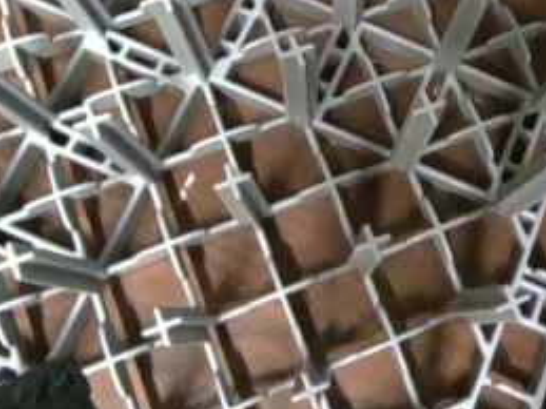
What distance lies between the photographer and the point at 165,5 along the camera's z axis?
274mm

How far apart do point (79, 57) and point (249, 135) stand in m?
0.090

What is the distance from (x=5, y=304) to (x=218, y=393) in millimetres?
101

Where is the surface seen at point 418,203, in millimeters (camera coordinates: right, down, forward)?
(70, -1, 324)

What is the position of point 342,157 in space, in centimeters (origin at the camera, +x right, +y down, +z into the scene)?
(3.5, -2.3, 33.4)

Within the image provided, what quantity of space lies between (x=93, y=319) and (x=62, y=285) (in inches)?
1.02

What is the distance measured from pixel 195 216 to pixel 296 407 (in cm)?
10.1

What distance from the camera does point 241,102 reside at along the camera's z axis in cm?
34.3

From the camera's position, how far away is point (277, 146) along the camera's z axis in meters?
0.338

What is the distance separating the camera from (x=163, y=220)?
33.1cm

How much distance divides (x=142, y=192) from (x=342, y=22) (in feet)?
0.411

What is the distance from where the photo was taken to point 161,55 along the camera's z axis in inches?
13.45

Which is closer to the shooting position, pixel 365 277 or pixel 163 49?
pixel 365 277

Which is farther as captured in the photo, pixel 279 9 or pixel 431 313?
pixel 279 9

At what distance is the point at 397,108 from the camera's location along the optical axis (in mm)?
330

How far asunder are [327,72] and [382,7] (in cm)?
4.3

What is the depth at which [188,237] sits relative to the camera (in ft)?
1.074

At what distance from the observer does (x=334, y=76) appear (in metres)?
0.335

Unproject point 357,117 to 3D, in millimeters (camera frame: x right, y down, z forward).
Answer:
(42, -43, 334)

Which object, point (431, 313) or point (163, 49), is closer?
point (431, 313)

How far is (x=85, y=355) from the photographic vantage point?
330mm
